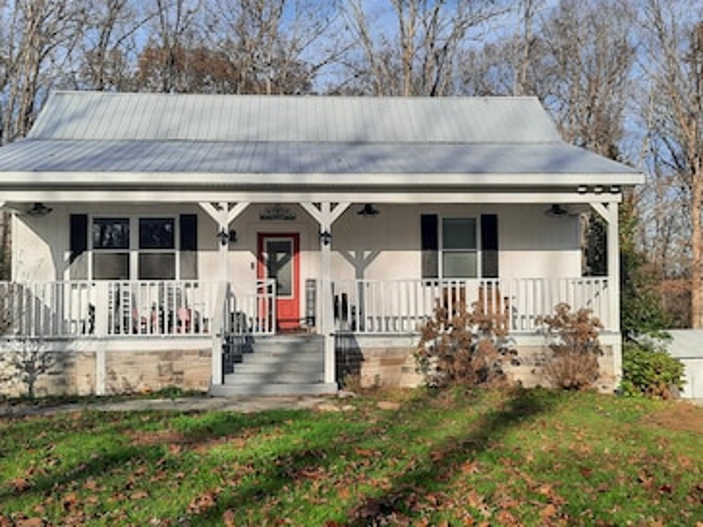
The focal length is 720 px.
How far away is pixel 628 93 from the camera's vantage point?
2616 cm

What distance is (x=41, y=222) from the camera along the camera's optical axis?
12.4 metres

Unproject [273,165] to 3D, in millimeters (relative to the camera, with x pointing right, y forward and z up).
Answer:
(-1228, 11280, 1544)

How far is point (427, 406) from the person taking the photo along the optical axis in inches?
355

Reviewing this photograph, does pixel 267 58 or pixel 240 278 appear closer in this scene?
pixel 240 278

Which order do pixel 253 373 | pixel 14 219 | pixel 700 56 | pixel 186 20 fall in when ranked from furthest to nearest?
pixel 186 20, pixel 700 56, pixel 14 219, pixel 253 373

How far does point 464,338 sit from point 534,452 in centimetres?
374

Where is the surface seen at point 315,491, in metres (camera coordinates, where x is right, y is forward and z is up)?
(-0.27, 5.45, -1.73)

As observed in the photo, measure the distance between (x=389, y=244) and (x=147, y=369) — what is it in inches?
186

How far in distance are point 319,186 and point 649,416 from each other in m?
5.55

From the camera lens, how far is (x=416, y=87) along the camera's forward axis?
26109 millimetres

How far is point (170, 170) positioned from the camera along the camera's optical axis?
10.7 metres

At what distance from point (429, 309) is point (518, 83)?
684 inches

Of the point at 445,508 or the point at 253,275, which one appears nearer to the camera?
the point at 445,508

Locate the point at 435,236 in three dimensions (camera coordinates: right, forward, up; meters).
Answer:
(1.50, 12.90, 0.49)

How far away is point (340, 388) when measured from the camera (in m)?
10.5

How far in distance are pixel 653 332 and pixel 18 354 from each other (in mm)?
10906

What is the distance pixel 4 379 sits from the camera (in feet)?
32.7

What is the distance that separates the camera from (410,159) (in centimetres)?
1201

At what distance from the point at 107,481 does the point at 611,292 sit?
807 cm

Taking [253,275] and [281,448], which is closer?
[281,448]

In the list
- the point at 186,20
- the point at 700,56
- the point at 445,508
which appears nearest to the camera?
the point at 445,508

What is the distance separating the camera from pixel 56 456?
642 centimetres
